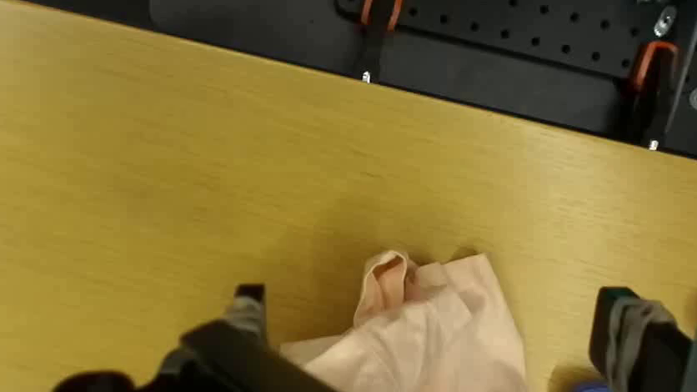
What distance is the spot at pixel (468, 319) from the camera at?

Around 35.0 centimeters.

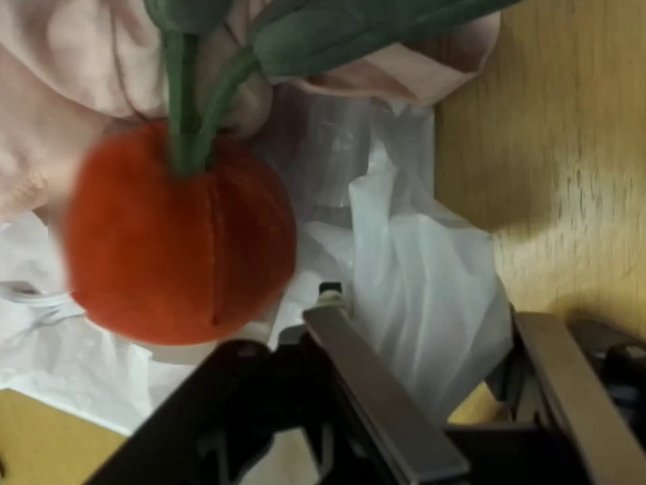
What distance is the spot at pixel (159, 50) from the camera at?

Around 15.4 centimeters.

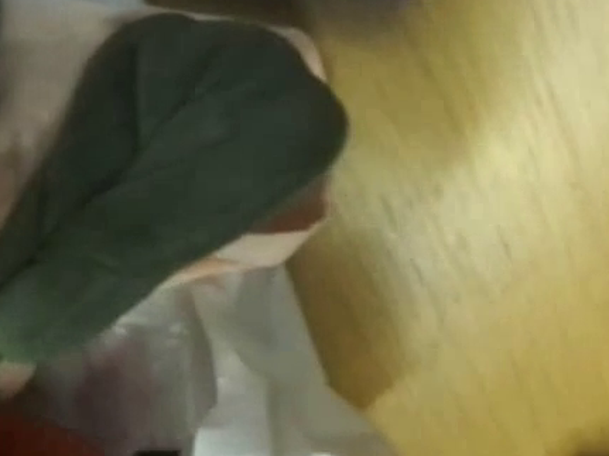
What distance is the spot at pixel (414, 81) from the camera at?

Around 24.6 centimeters.

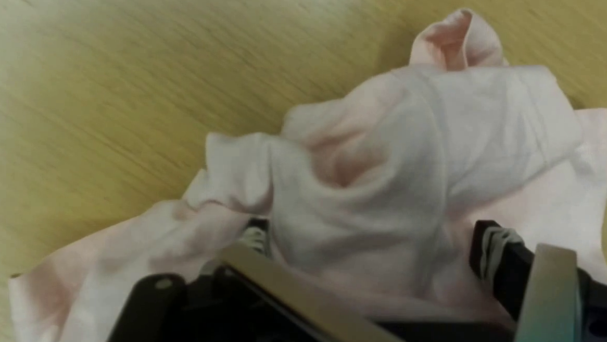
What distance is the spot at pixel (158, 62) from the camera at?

Around 17.0 centimeters.

